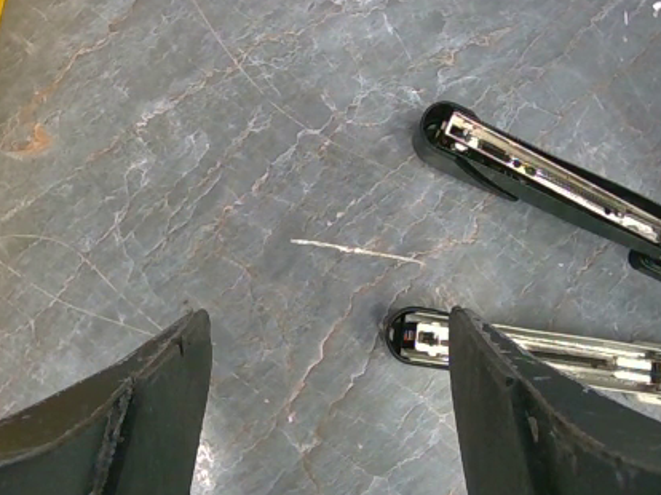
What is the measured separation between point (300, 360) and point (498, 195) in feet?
0.44

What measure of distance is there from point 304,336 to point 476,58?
177mm

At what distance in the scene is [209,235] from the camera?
310 millimetres

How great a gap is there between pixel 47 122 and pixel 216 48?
9.1 centimetres

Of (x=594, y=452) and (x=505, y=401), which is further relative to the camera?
(x=505, y=401)

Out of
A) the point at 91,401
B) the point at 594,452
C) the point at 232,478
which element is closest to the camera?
the point at 594,452

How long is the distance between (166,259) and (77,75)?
102 mm

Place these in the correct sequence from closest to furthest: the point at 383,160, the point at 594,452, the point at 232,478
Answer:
1. the point at 594,452
2. the point at 232,478
3. the point at 383,160

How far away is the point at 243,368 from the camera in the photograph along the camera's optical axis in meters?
0.30

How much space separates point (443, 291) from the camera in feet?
1.06

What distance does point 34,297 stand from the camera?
296 mm

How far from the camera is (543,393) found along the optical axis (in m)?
0.09

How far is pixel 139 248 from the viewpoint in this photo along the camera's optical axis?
0.30 meters

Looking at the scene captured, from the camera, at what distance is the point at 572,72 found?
1.142 ft

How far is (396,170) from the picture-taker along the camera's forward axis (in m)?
0.33

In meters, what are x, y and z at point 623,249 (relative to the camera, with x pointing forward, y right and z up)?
(0.340, 0.160, -0.001)

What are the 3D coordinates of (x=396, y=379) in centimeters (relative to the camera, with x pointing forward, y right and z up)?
(31.4, 3.3, -6.6)

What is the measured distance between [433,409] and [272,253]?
0.11 m

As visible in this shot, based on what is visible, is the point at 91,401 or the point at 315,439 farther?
the point at 315,439

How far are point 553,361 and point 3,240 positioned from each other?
271mm

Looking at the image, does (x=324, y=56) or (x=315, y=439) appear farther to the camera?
(x=324, y=56)

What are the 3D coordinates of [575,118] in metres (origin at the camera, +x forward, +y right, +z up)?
(0.345, 0.136, 0.071)

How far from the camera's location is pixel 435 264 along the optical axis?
324 millimetres
